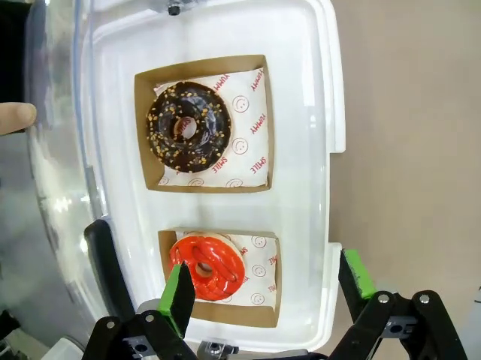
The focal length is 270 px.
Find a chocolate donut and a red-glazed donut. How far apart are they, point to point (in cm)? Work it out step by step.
Chocolate donut: pixel (188, 100), depth ≈ 25.9 cm
Red-glazed donut: pixel (201, 247), depth ≈ 29.6 cm
Offset across the image ≈ 15.4 cm
Depth offset = 29.6 - 25.9 = 3.7 cm
Distance = sqrt(offset across the image^2 + depth offset^2) = sqrt(15.4^2 + 3.7^2) = 15.8 cm
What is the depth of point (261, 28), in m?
0.248
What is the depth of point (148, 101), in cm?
27.7
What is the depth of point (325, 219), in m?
0.275
